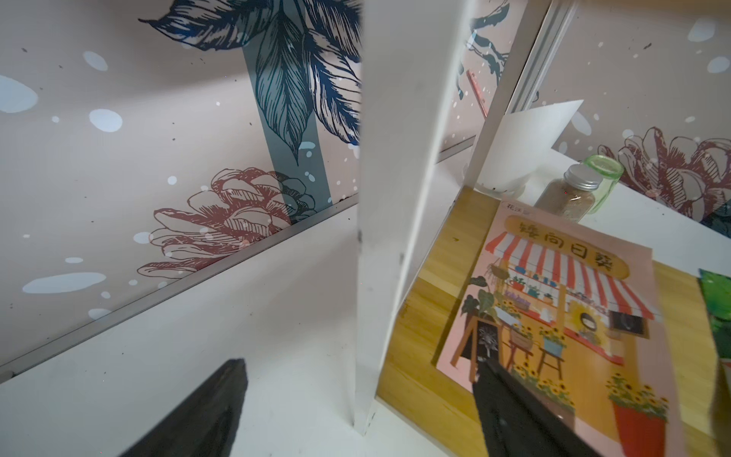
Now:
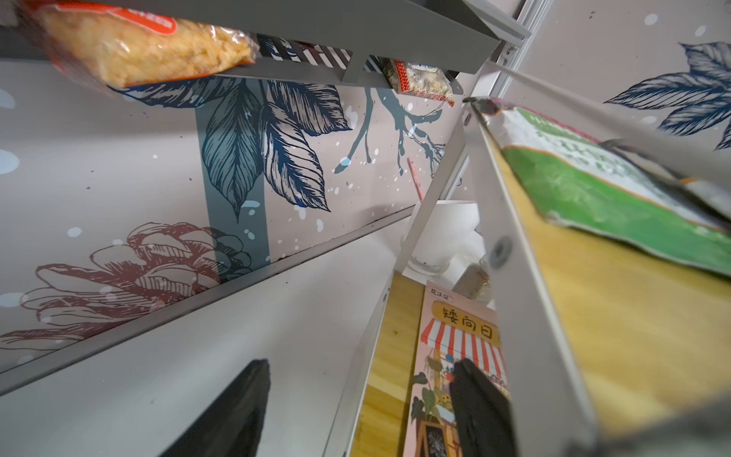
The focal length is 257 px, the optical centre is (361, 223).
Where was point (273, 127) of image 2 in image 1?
[317, 57]
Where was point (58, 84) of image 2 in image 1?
[132, 41]
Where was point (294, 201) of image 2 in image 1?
[347, 139]
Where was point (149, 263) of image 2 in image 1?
[231, 206]
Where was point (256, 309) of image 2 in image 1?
[324, 243]
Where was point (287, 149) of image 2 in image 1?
[333, 81]
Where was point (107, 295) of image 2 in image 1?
[205, 235]
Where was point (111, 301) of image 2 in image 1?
[209, 240]
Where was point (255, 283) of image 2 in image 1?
[321, 222]
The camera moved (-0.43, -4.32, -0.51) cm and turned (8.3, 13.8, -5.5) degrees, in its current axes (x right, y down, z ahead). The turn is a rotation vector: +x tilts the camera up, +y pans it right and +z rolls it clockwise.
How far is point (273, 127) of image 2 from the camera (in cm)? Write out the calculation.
Same point in image 1: (317, 57)
Lens distortion: small, but non-square pixels can throw off triangulation
Estimated depth ≈ 36.3 cm
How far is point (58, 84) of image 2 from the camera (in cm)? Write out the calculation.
Same point in image 1: (132, 41)
Lens distortion: small, but non-square pixels can throw off triangulation
Estimated depth ≈ 21.1 cm
